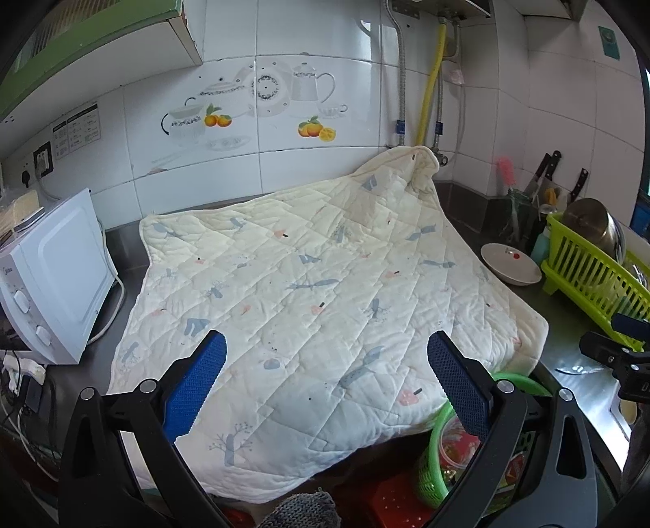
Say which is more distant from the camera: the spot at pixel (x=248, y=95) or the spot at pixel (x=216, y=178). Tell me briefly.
The spot at pixel (x=216, y=178), I'd say.
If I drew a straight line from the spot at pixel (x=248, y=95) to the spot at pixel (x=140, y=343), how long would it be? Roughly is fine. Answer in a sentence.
I'd say 56 centimetres.
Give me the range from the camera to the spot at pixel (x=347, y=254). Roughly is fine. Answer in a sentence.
The depth is 57 centimetres.
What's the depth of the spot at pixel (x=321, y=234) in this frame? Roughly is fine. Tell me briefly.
Maybe 61 centimetres.
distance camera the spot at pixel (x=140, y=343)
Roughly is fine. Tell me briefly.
Looks like 32 centimetres.
